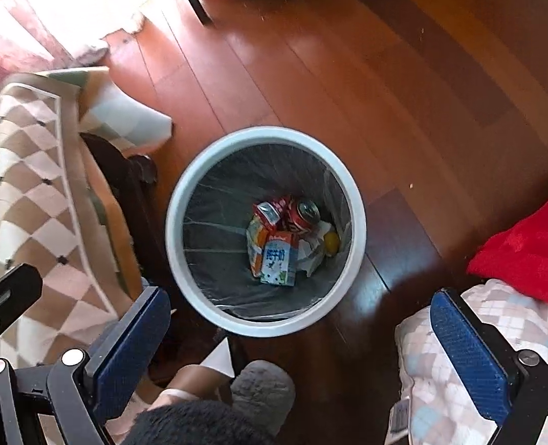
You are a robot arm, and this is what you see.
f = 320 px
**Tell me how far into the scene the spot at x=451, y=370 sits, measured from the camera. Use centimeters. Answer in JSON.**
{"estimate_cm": 21.2}

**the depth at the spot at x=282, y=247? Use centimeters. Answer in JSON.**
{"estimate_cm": 52.1}

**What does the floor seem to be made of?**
The floor seems to be made of reddish-brown wood planks.

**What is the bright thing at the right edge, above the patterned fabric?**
It looks like a piece of red cloth.

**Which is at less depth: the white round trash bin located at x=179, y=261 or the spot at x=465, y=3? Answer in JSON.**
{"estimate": "white round trash bin located at x=179, y=261"}

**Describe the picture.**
Seen from above, a round bin with a white rim holds some crumpled trash on a reddish-brown floor, with checkered fabric on either side and dark gripper fingers with blue pads at the lower edges.

